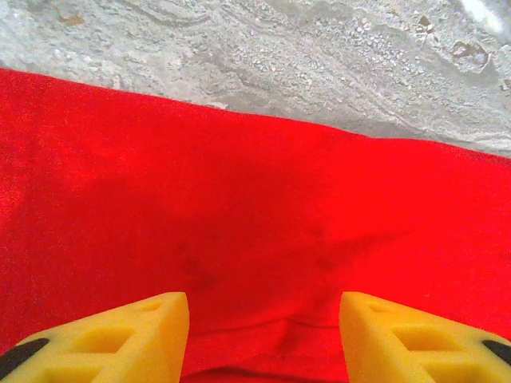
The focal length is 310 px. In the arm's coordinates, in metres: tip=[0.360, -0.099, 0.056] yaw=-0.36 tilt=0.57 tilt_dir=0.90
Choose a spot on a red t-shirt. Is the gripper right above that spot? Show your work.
Red t-shirt: pixel (255, 199)
Spot straight below the gripper: (247, 286)
Gap right in the image: about 0.004 m
Gap up in the image: about 0.036 m
Image right, in the arm's axes = (cos(yaw), sin(yaw)) = (cos(-0.36), sin(-0.36)) = (0.936, -0.352)
Image up, in the arm's axes = (-sin(yaw), cos(yaw)) = (0.352, 0.936)
Move = gap right * image right + gap up * image up = 0.004 * (0.936, -0.352) + 0.036 * (0.352, 0.936) = (0.016, 0.032) m
Goal = tip + move = (0.360, -0.099) + (0.016, 0.032) = (0.376, -0.067) m
Distance to move = sqrt(0.016^2 + 0.032^2) = 0.036 m
Lined up (within 0.02 m)? 0.036 >= 0.02, so no
